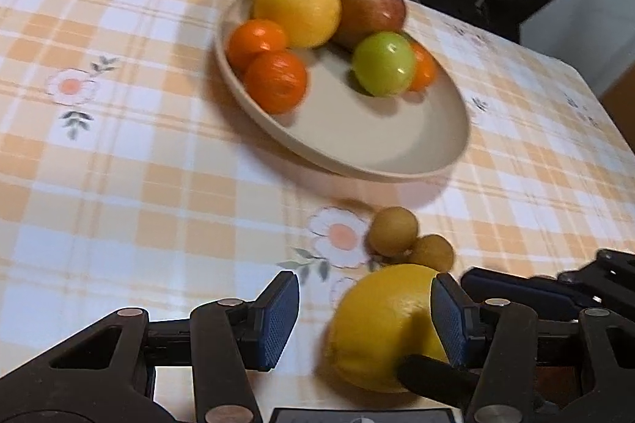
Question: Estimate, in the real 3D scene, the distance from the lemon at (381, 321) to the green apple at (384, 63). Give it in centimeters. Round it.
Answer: About 20cm.

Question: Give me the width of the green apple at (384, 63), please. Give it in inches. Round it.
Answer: Just about 2in.

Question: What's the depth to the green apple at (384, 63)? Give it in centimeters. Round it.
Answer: That's 31cm.

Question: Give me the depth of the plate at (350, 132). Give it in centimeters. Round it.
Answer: Somewhere near 30cm.

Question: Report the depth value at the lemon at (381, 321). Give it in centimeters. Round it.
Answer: It's about 17cm away.

